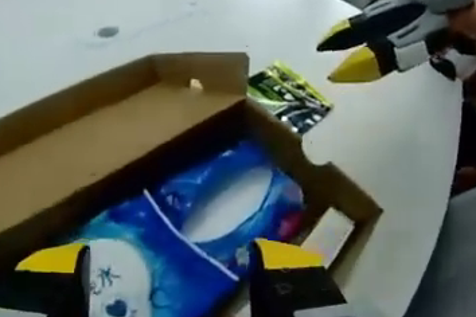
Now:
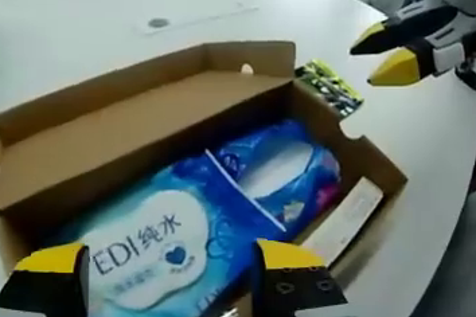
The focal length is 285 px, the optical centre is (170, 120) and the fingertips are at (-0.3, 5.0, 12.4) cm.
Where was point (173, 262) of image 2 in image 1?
[115, 315]
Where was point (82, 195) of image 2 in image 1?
[18, 242]
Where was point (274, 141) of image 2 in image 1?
[227, 171]
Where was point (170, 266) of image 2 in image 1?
out of view
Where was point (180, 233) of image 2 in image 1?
[119, 285]
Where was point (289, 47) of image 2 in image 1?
[241, 59]
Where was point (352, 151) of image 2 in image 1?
[318, 177]
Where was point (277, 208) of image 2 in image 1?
[229, 252]
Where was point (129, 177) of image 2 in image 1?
[64, 221]
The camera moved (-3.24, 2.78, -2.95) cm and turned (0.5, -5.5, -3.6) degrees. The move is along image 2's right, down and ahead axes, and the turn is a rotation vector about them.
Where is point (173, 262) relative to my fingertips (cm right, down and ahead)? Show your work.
In image 1: (115, 315)
Lens distortion: too large to triangulate
Depth by eye: about 19.1 cm
Right of the camera: about 0.2 cm
Down from the camera: about 10.5 cm
From the fingertips = (right, down, depth) - fingertips = (0.2, 10.5, 19.1) - (-0.3, 5.0, 12.4) = (0.5, 5.5, 6.7) cm
If I closed now, would that point be between the fingertips? no
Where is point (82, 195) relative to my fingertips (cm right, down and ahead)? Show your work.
In image 1: (18, 242)
Lens distortion: too large to triangulate
Depth by eye: about 20.1 cm
Right of the camera: about -6.6 cm
Down from the camera: about 5.6 cm
From the fingertips = (right, down, depth) - fingertips = (-6.6, 5.6, 20.1) - (-0.3, 5.0, 12.4) = (-6.3, 0.6, 7.7) cm
If I closed now, would that point be between the fingertips? no
